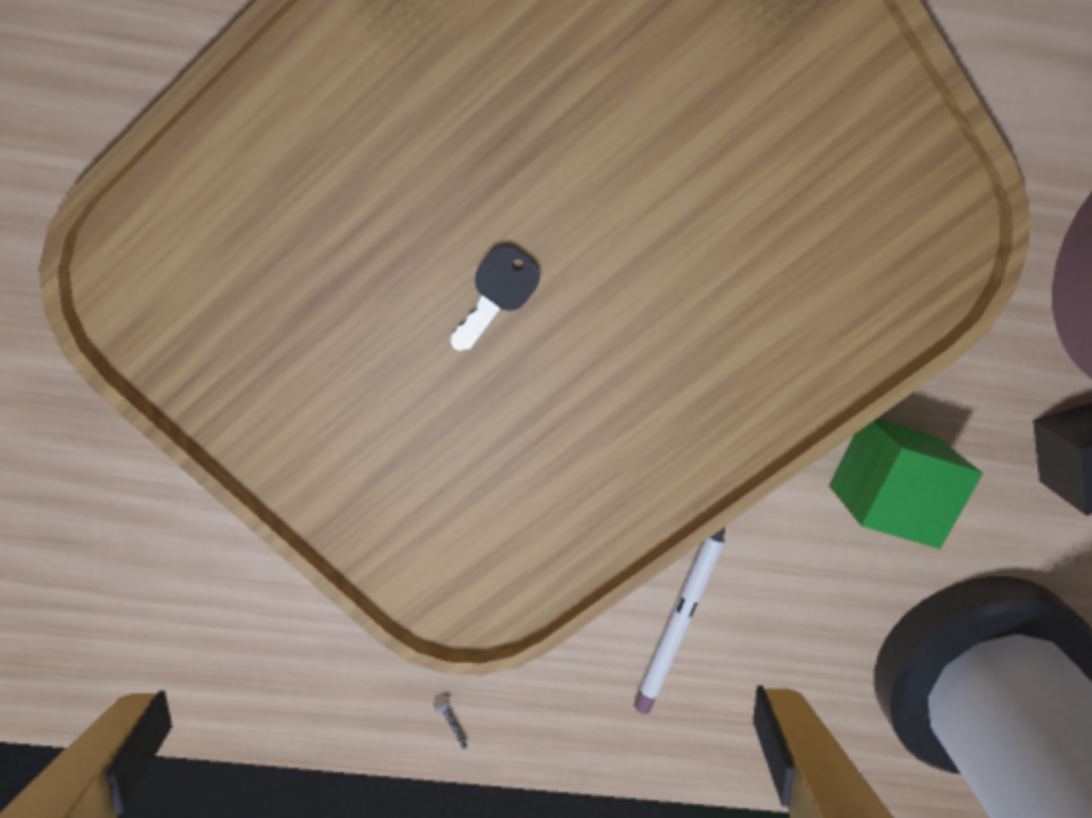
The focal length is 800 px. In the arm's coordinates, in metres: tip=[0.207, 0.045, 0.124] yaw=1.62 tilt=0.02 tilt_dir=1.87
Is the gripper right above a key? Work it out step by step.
Key: pixel (498, 291)
Going straight down, the gripper lands at: (496, 329)
Offset right in the picture ≈ 0.001 m
Offset up in the picture ≈ 0.014 m
Picture right, in the arm's axes = (cos(yaw), sin(yaw)) = (cos(1.62), sin(1.62)) = (-0.049, 0.999)
Picture up, in the arm's axes = (-sin(yaw), cos(yaw)) = (-0.999, -0.049)
Move = offset right * picture right + offset up * picture up = 0.001 * (-0.049, 0.999) + 0.014 * (-0.999, -0.049) = (-0.014, 0.000) m
Target = tip + move = (0.207, 0.045) + (-0.014, 0.000) = (0.193, 0.045) m
Length of the move = sqrt((-0.014)^2 + 0.000^2) = 0.014 m
Lined up (within 0.02 m)? 0.014 < 0.02, so yes
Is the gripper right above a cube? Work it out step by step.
Cube: pixel (903, 482)
Going straight down, the gripper lands at: (496, 329)
Offset right in the picture ≈ 0.141 m
Offset up in the picture ≈ -0.049 m
Picture right, in the arm's axes = (cos(yaw), sin(yaw)) = (cos(1.62), sin(1.62)) = (-0.049, 0.999)
Picture up, in the arm's axes = (-sin(yaw), cos(yaw)) = (-0.999, -0.049)
Move = offset right * picture right + offset up * picture up = 0.141 * (-0.049, 0.999) + (-0.049) * (-0.999, -0.049) = (0.042, 0.143) m
Target = tip + move = (0.207, 0.045) + (0.042, 0.143) = (0.249, 0.188) m
Length of the move = sqrt(0.042^2 + 0.143^2) = 0.149 m
Lined up (within 0.02 m)? 0.149 >= 0.02, so no
